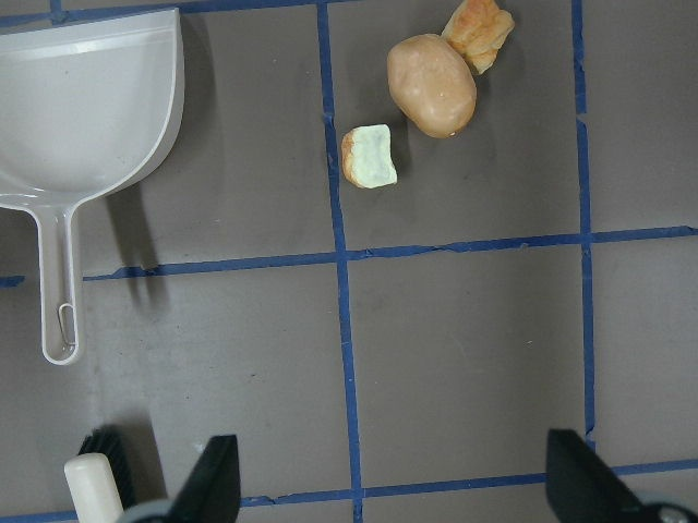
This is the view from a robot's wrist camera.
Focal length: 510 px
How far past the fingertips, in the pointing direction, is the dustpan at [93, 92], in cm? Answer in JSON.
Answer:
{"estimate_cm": 32.3}
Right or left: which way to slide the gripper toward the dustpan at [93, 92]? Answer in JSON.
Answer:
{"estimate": "left"}
